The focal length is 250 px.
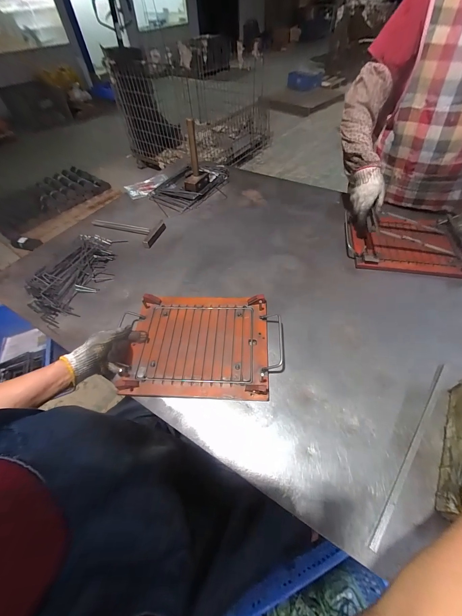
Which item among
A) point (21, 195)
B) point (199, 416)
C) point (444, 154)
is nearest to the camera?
point (199, 416)

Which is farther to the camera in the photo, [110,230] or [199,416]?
[110,230]

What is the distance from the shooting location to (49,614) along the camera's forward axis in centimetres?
14.4

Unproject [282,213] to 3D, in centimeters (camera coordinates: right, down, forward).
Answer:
(17.9, -32.5, 86.3)

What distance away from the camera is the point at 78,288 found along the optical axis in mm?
678

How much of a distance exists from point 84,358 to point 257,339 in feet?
1.14

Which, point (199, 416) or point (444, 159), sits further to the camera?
point (444, 159)

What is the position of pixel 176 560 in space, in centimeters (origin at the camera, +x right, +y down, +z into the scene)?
(-5.3, 24.5, 24.2)

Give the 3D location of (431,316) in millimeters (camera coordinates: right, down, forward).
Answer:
(447, 19, 557)

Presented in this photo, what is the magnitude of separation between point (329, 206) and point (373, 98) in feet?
0.96

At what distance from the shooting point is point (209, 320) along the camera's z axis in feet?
1.95

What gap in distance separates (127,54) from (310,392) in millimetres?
2732

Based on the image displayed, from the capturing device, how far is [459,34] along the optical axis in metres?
0.55

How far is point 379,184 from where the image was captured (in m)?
0.67

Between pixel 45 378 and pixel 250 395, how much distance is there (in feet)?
1.21

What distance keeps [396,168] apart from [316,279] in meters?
0.45

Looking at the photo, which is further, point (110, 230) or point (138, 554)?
point (110, 230)

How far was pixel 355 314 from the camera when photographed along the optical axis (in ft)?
1.92

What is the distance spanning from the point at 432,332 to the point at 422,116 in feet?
1.83

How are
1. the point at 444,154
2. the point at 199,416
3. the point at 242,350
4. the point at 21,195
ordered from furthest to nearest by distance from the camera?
the point at 21,195 → the point at 444,154 → the point at 242,350 → the point at 199,416

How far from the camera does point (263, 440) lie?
1.483ft

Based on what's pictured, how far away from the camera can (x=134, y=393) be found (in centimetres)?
50.6

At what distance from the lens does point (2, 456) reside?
21.3 cm
